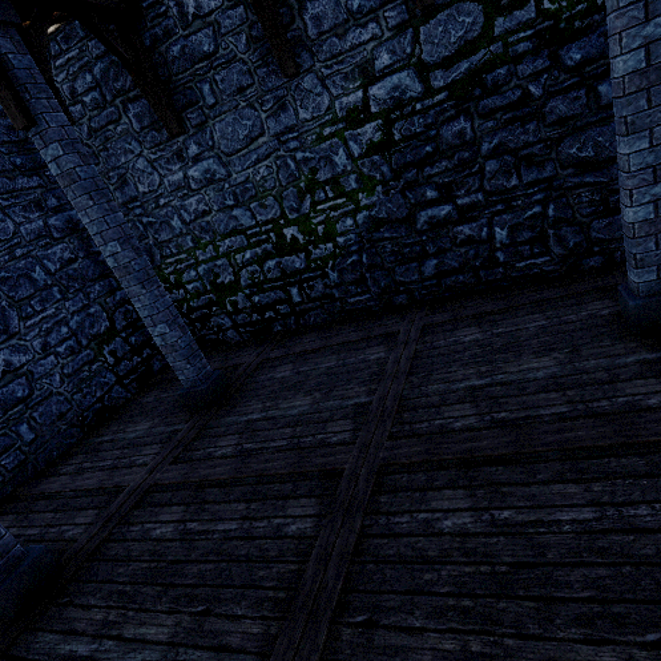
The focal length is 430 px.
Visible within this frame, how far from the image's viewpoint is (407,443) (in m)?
4.01

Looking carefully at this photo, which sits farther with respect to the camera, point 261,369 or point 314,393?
point 261,369

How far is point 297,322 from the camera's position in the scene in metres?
8.69

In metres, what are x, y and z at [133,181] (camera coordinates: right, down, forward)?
(-3.62, -2.72, 8.45)

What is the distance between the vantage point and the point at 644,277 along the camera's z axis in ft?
13.2

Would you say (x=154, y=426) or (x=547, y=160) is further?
(x=154, y=426)

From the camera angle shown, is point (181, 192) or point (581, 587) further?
point (181, 192)

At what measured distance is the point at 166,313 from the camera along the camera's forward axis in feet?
20.9

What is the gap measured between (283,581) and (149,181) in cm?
754

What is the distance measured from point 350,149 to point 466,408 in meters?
4.65

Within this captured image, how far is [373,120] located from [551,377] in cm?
466

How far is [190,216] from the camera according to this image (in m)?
8.39

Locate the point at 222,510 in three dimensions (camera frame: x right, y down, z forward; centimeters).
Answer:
(-107, 182, 425)

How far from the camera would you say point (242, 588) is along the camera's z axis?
128 inches

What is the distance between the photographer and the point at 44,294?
306 inches

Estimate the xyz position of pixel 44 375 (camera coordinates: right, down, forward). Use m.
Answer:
(-4.73, 0.79, 7.44)

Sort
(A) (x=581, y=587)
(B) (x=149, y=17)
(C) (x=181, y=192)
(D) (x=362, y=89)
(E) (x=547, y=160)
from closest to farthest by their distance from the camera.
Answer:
1. (A) (x=581, y=587)
2. (E) (x=547, y=160)
3. (D) (x=362, y=89)
4. (B) (x=149, y=17)
5. (C) (x=181, y=192)

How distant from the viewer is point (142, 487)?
17.1 ft

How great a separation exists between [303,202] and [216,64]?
7.73 ft

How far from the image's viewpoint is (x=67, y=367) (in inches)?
307

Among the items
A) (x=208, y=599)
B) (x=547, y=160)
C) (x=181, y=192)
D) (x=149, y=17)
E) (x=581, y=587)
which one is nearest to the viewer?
(x=581, y=587)

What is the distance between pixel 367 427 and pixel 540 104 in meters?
4.79

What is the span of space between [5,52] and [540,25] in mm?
6286
